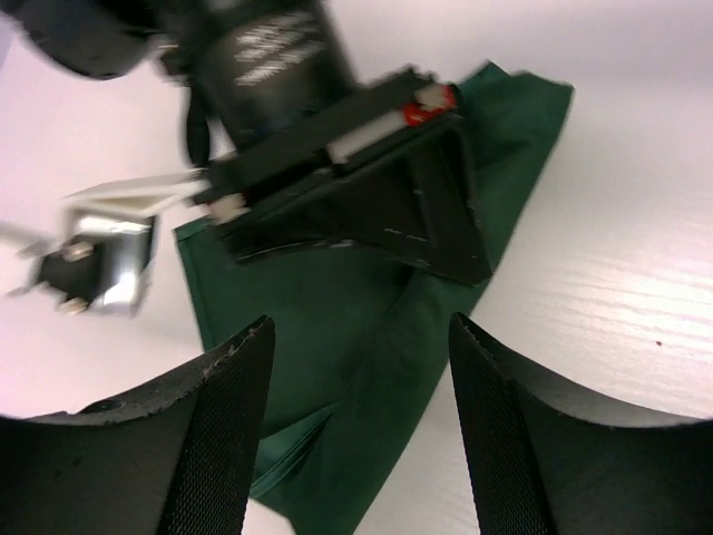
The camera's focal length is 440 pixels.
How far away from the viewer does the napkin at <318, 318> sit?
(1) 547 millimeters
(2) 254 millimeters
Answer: 2
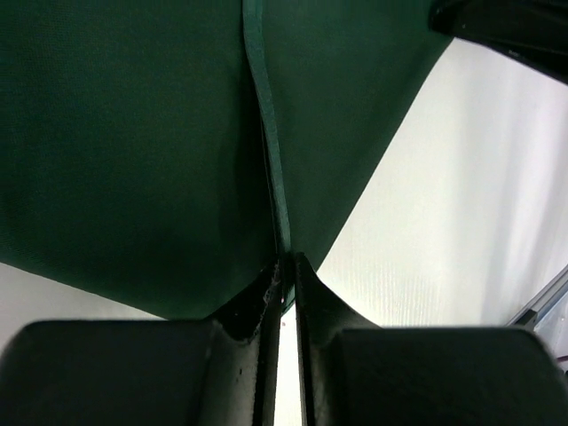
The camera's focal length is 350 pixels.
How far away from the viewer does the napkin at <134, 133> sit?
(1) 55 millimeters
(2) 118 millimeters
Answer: 2
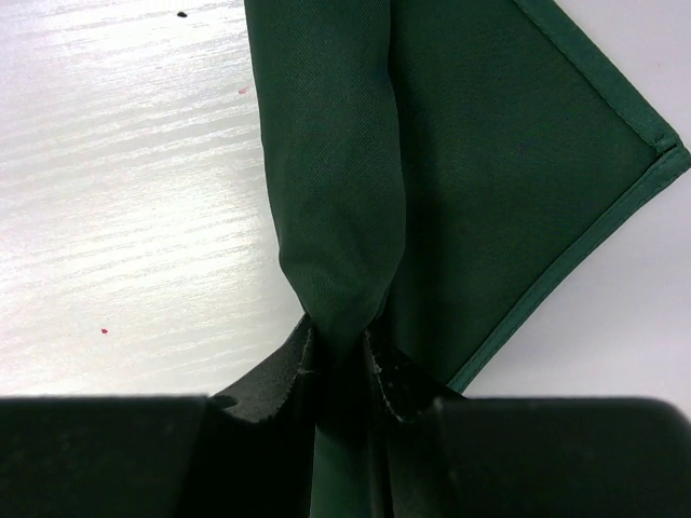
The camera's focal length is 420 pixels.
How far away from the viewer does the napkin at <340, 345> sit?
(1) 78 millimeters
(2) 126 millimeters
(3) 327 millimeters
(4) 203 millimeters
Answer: 2
